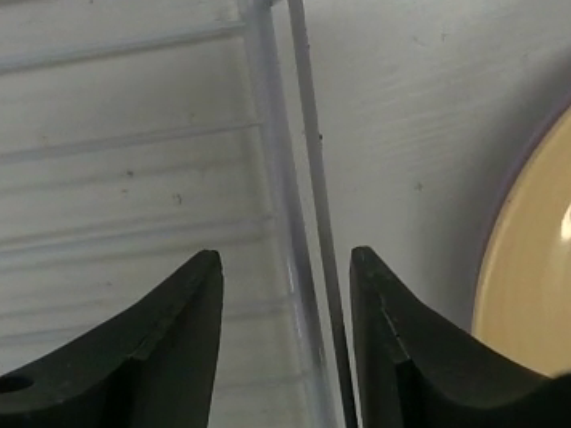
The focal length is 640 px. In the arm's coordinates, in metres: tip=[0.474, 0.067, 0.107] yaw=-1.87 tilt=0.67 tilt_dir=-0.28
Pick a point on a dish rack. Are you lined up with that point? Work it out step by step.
Dish rack: pixel (42, 114)
Spot straight below the gripper: (298, 190)
Error right in the image ≈ -0.088 m
Error up in the image ≈ 0.028 m
Image right, in the arm's axes = (cos(yaw), sin(yaw)) = (cos(-1.87), sin(-1.87)) = (-0.295, -0.956)
Image up, in the arm's axes = (-sin(yaw), cos(yaw)) = (0.956, -0.295)
Move = error right × image right + error up × image up = -0.088 × (-0.295, -0.956) + 0.028 × (0.956, -0.295) = (0.053, 0.076) m
Target = tip + move = (0.474, 0.067) + (0.053, 0.076) = (0.527, 0.143) m
Length of the move = √(0.053² + 0.076²) = 0.093 m
Lined up (within 0.02 m)? 0.093 ≥ 0.02, so no
